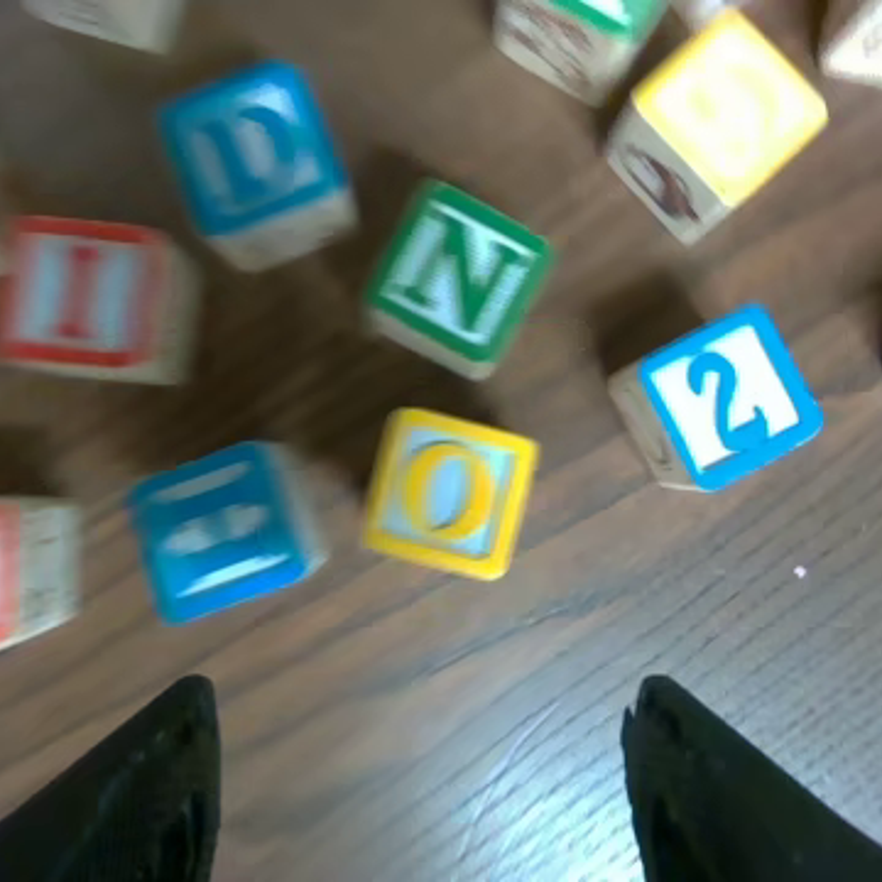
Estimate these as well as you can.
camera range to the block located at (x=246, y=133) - 16.4cm
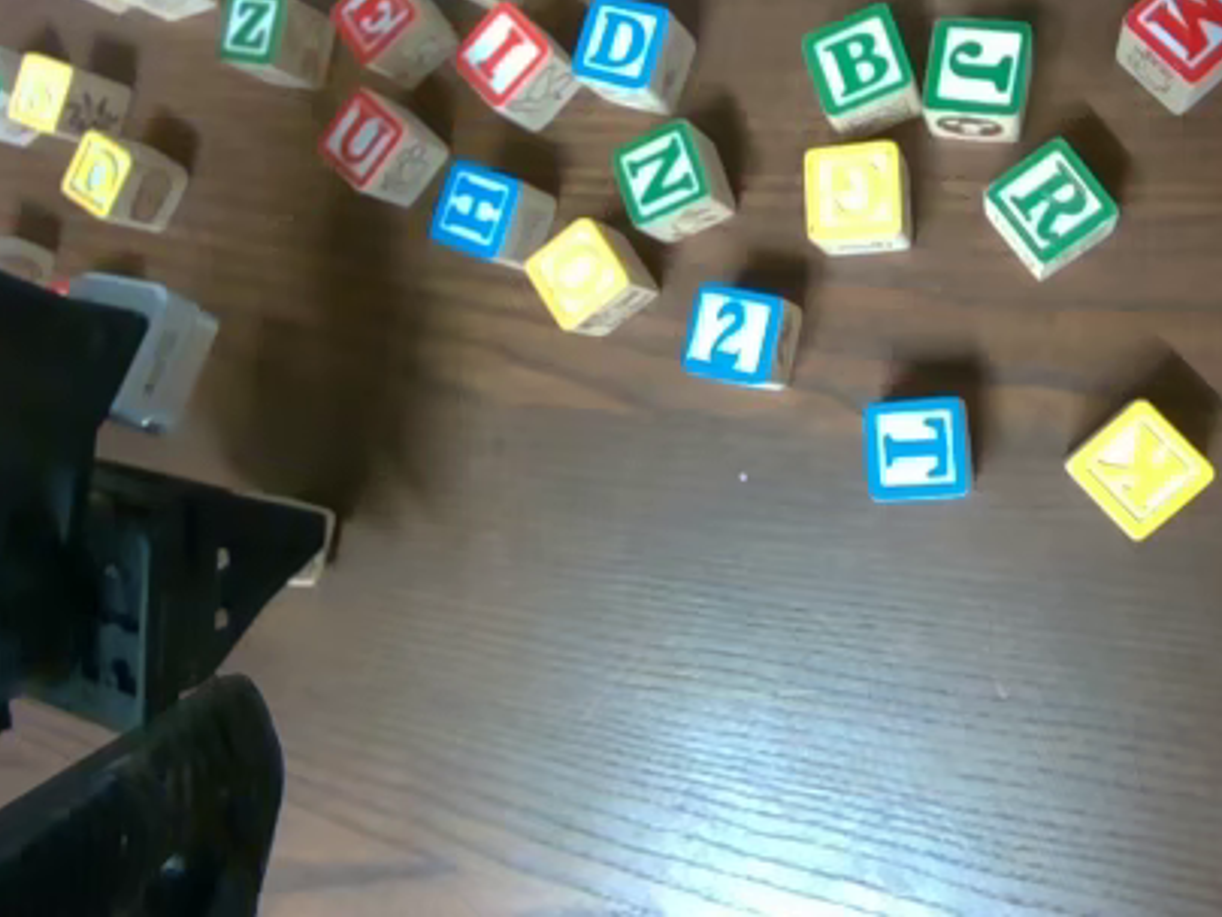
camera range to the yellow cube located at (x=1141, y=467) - 28.3cm
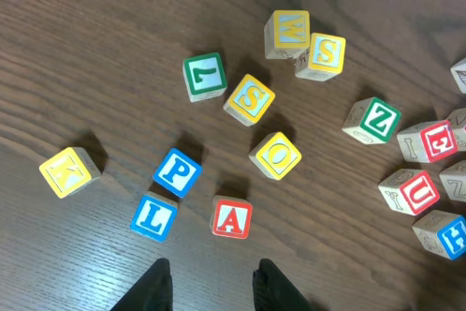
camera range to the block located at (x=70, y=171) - 23.5cm
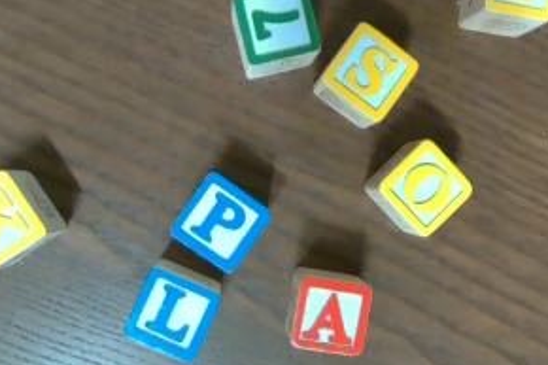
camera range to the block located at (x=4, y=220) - 23.4cm
